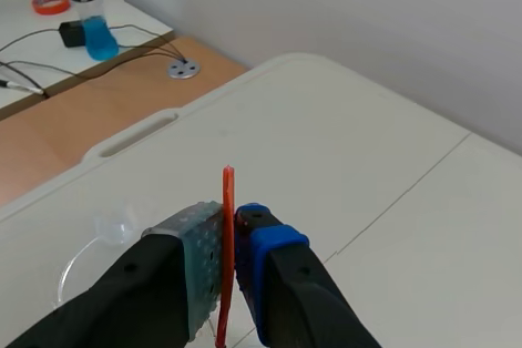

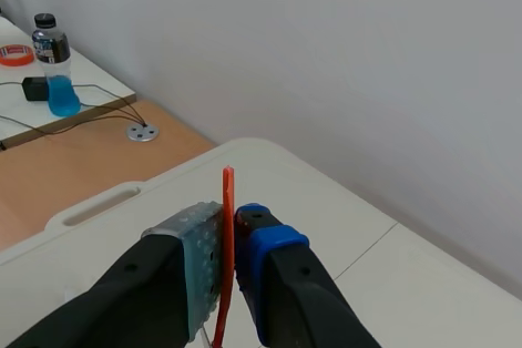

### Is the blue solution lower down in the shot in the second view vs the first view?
yes

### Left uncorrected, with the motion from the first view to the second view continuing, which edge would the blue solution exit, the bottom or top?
bottom

